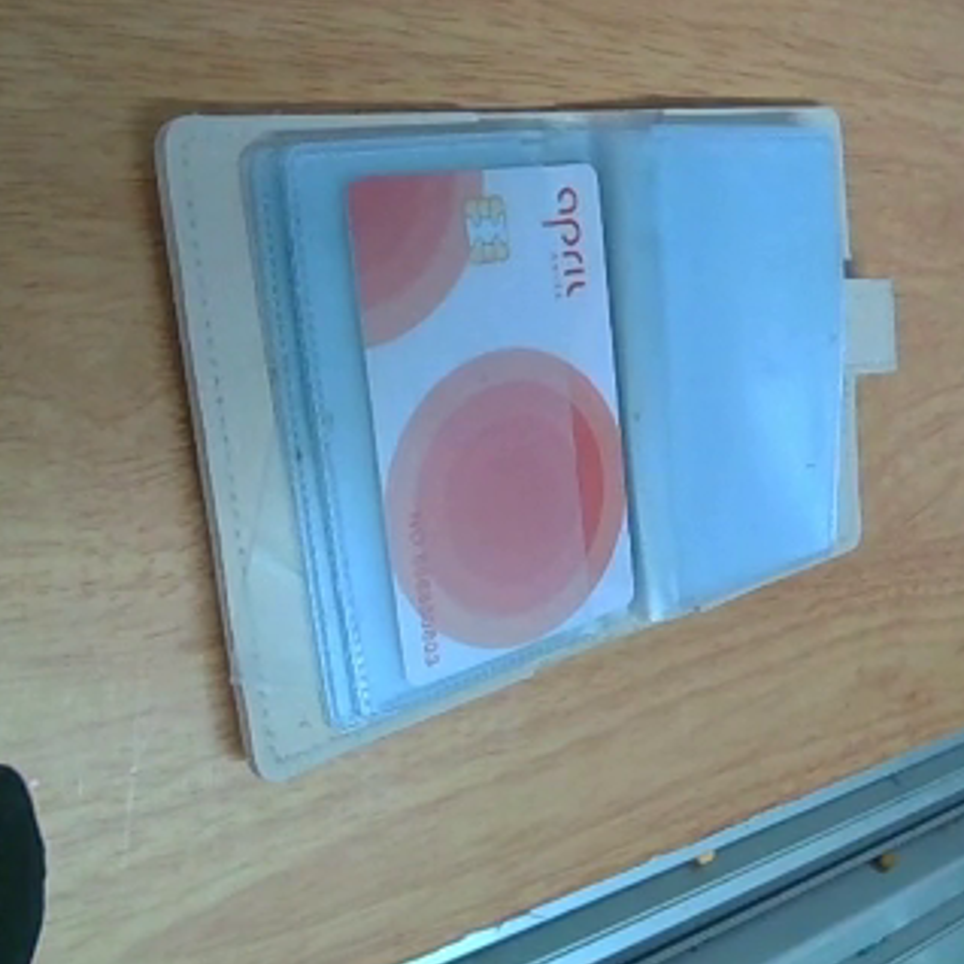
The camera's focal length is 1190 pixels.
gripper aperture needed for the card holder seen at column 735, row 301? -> 3.9 inches.
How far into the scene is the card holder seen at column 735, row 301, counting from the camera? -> 9.3 inches.
